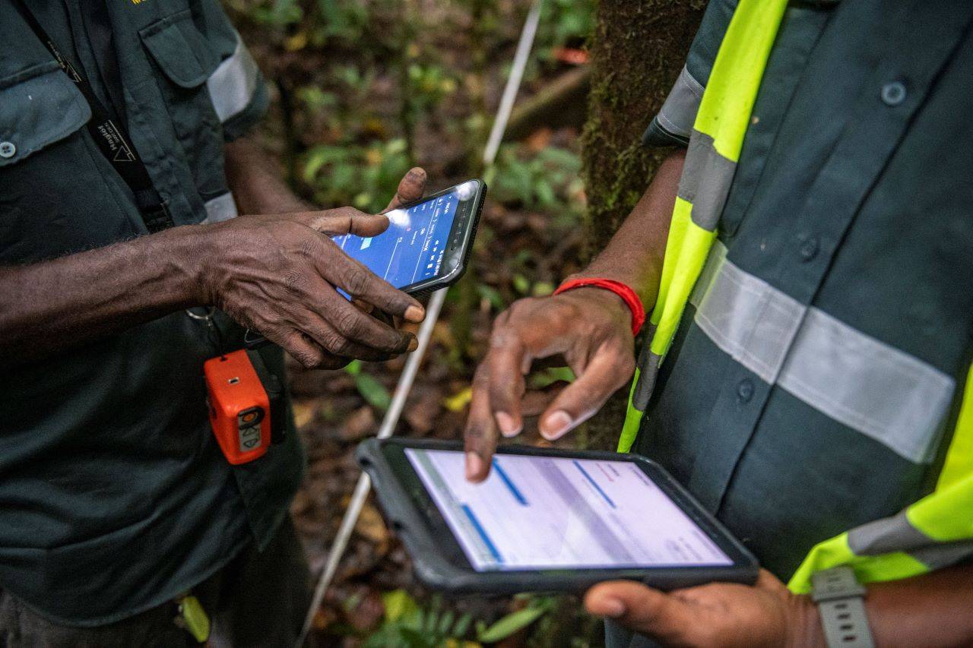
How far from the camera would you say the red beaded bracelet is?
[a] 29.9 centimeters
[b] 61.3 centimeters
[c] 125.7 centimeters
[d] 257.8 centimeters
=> [b]
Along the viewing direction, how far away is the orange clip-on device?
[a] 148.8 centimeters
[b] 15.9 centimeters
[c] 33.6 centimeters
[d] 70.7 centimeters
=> [d]
